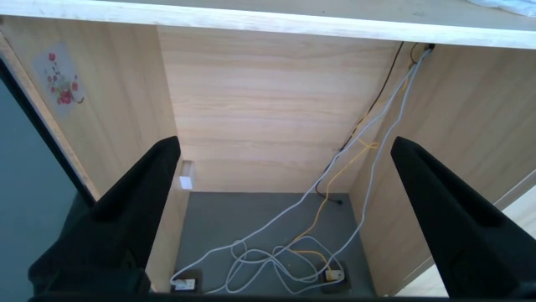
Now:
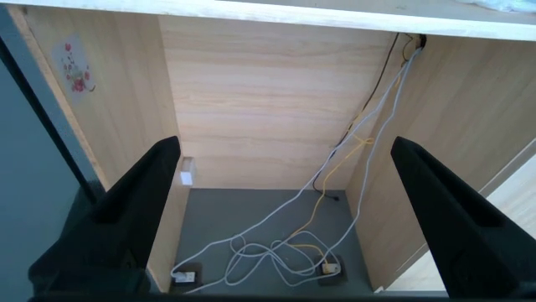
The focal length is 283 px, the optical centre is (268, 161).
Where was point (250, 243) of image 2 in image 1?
[252, 249]
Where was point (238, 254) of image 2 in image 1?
[239, 260]
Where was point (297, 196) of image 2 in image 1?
[301, 201]
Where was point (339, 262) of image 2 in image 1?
[343, 268]
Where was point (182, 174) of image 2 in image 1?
[181, 178]
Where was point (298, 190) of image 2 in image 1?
[301, 194]
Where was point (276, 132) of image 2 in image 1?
[278, 135]
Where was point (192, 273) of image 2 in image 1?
[192, 281]
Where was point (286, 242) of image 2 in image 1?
[289, 248]
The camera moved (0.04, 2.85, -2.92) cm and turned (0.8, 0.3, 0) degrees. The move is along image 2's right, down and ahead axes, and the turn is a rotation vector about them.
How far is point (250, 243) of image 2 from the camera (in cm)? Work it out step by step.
In image 1: (252, 249)
Lens distortion: small
Without the rotation = (252, 249) rotated by (-0.8, -0.3, 0) degrees = (250, 253)
Parallax in y = 253 - 243 = 10 px
Pixels from centre = 253 - 161 = 92 px
Depth = (focal length × move down - pixels from centre × move ahead) / parallax = (283 × 2.85 - 92 × (-2.92)) / 10 = (806.55 - (-268.64)) / 10 = 1075.19 / 10 = 107.5 cm
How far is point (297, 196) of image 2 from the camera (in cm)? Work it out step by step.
In image 1: (301, 201)
Lens distortion: small
Without the rotation = (301, 201) rotated by (-0.8, -0.3, 0) degrees = (300, 205)
Parallax in y = 205 - 196 = 9 px, too small to triangulate
Estimated depth ≈ 120.9 cm
